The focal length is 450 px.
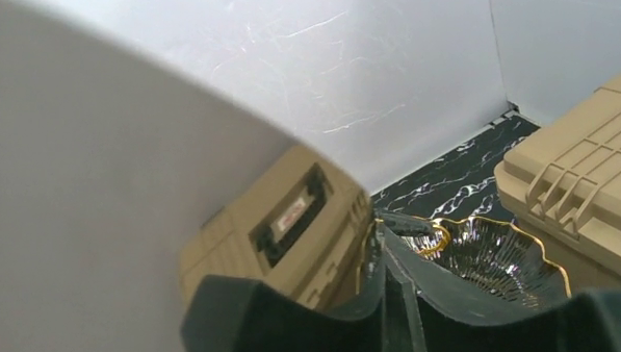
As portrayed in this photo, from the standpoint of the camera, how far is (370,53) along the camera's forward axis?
781mm

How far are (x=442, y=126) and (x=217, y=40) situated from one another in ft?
1.543

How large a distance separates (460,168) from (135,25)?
592 millimetres

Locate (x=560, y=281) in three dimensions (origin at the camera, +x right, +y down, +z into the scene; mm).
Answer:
(175, 74, 316)

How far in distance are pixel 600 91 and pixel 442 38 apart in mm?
345

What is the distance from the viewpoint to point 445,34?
0.813 metres

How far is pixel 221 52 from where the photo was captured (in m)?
0.697

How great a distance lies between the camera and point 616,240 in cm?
40.2

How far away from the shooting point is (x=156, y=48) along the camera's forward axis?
66.3 centimetres

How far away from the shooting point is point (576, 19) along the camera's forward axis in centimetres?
66.8

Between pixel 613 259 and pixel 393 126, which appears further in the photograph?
pixel 393 126

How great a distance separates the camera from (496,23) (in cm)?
83.1

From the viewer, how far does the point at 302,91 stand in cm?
77.2

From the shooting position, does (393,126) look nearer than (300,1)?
No

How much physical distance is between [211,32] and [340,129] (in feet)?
0.945

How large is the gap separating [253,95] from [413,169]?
0.343 metres

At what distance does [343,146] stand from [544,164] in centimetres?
43.0

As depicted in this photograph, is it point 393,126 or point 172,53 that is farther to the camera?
point 393,126

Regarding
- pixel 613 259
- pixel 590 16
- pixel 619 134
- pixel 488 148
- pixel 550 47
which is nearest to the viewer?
pixel 613 259

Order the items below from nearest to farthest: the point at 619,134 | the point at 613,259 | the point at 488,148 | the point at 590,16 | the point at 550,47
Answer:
the point at 613,259 → the point at 619,134 → the point at 590,16 → the point at 550,47 → the point at 488,148

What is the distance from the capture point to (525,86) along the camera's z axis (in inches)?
33.44

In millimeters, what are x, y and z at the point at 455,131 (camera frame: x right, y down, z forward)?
(287, -88, 897)

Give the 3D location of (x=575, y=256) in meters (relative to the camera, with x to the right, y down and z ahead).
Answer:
(0.280, 0.085, 0.477)
